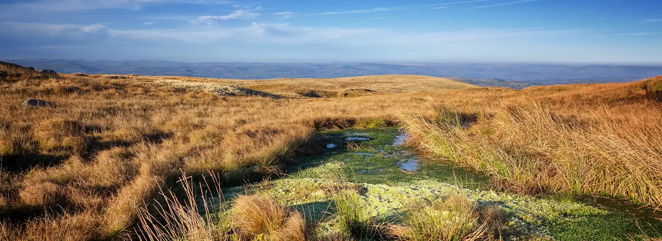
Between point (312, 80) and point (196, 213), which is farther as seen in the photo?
point (312, 80)

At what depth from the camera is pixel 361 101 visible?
756 inches

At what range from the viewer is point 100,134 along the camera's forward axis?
23.8ft

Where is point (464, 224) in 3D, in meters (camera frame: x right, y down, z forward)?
(1.19, 0.93, 3.07)

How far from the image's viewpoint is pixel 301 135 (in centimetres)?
773

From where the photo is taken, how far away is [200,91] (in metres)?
20.7

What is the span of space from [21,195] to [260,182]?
9.00ft

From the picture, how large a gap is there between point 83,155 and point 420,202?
18.9ft

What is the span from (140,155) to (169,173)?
973 millimetres

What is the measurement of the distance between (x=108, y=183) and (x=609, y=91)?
16664 mm

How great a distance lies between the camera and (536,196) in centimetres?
444

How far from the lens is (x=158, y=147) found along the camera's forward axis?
630cm

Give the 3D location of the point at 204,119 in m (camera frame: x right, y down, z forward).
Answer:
(-3.66, -0.01, 9.96)

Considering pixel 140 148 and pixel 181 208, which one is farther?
pixel 140 148

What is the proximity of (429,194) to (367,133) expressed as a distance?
17.2 feet

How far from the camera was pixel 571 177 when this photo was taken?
453cm

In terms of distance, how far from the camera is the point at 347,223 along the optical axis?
11.2ft

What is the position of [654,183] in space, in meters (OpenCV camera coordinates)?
(3.73, 0.73, 3.96)

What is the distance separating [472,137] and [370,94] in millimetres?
23095

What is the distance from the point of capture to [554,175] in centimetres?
489

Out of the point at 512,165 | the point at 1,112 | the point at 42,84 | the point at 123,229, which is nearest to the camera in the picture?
the point at 123,229

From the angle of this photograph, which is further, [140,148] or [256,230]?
[140,148]

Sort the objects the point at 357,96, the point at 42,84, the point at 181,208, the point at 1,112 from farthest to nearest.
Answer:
the point at 357,96 > the point at 42,84 > the point at 1,112 > the point at 181,208
